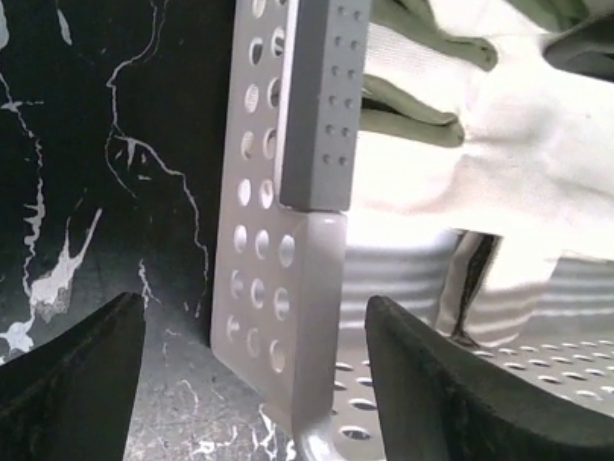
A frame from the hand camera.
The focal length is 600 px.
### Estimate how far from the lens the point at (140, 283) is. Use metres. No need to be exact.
0.20 metres

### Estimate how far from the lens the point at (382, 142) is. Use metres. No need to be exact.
0.21 metres

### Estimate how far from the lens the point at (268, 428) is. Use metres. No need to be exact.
0.23 metres

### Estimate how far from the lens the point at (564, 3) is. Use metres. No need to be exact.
0.22 metres

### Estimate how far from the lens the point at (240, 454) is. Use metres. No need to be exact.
0.22 metres

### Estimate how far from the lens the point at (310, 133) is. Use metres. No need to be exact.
0.13 metres

